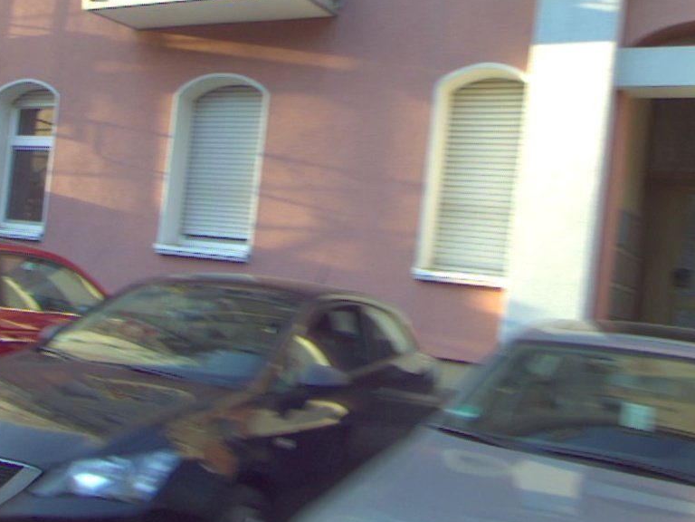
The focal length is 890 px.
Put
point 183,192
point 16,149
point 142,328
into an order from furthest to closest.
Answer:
point 16,149, point 183,192, point 142,328

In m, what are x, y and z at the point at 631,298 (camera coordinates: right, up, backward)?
(3.10, -0.41, -10.18)

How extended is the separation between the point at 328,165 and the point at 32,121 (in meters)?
5.47

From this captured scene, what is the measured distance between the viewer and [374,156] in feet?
30.7

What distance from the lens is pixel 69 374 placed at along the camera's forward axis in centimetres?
396

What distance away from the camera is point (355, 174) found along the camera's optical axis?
9.42m

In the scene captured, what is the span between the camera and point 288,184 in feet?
32.1

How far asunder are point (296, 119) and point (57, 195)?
3.61 metres

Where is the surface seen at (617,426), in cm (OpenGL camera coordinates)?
(152, -91, -521)

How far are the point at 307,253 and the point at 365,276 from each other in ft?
2.48

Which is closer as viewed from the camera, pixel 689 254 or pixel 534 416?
pixel 534 416

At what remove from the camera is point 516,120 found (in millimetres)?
9090

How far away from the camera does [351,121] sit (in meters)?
9.51

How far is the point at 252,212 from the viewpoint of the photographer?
33.6 feet

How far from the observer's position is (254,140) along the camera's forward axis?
413 inches

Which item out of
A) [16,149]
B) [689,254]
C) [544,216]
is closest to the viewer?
[544,216]

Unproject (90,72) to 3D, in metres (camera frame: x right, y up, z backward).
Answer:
(-3.29, 2.30, -11.23)

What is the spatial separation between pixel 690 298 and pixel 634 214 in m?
1.04

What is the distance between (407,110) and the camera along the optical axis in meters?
9.23

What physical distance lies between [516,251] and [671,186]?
9.00ft

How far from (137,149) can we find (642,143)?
5806mm

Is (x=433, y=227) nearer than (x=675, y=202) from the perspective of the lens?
Yes

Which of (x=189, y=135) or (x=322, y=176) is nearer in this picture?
(x=322, y=176)
